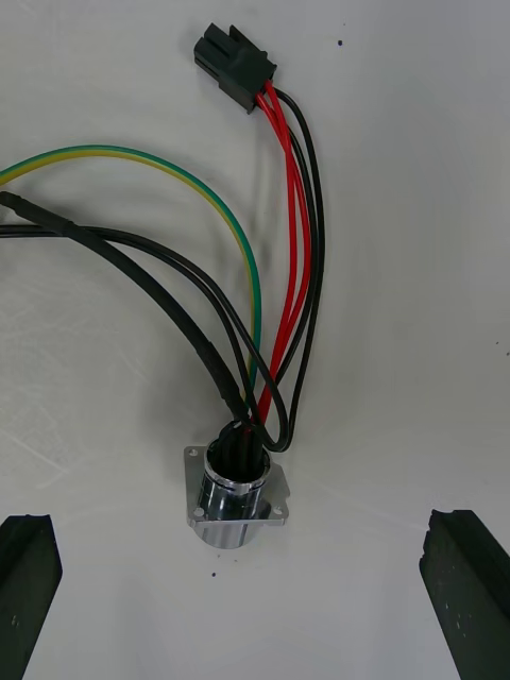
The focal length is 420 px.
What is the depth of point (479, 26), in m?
0.138
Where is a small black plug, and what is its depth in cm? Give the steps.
Location: (234, 69)
Edge pixels: (203, 36), (262, 87)
Size in the image = √((262 - 203)² + (87 - 36)²) = 78 px
True size ≈ 2.4 cm
Depth = focal length × true size / size in the image = 420 × 2.4 / 78 = 12.9 cm
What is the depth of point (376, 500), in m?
0.152
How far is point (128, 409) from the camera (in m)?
0.143
